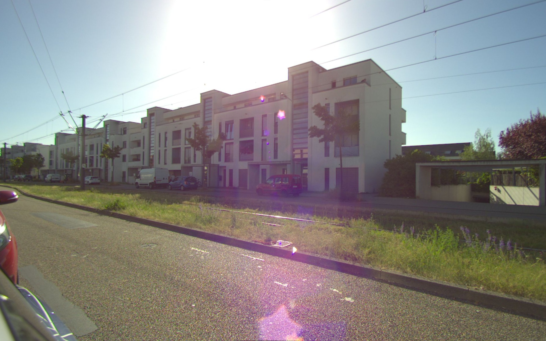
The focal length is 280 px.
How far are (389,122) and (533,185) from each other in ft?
43.9

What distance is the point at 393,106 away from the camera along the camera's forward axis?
107 ft

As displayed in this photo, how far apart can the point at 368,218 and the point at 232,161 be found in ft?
91.3

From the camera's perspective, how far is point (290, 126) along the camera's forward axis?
30.8 metres

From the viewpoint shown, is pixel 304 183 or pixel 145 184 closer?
pixel 304 183

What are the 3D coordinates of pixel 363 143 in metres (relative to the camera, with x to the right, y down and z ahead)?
(8.57, -2.31, 25.56)

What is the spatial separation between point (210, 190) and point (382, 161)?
18.1 metres

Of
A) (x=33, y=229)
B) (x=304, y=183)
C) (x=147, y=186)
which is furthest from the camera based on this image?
(x=147, y=186)

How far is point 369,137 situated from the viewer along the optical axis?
86.9ft

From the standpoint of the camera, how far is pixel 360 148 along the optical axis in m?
25.7

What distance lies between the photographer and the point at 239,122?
35970mm

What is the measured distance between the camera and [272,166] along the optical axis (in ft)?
108

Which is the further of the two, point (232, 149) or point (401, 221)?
point (232, 149)

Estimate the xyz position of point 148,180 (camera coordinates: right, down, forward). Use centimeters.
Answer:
(-1454, 135, 3440)

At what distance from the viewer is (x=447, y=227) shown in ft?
27.7

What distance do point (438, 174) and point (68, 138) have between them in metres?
90.3

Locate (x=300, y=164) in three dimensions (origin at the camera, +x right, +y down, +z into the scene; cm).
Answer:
(304, -49, 2748)

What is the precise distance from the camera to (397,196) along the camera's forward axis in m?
21.4

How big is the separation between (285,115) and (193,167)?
1376 centimetres

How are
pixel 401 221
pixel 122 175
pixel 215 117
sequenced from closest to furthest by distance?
pixel 401 221 < pixel 215 117 < pixel 122 175

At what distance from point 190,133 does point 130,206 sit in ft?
110

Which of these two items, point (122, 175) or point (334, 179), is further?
point (122, 175)

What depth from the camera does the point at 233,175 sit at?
119 ft
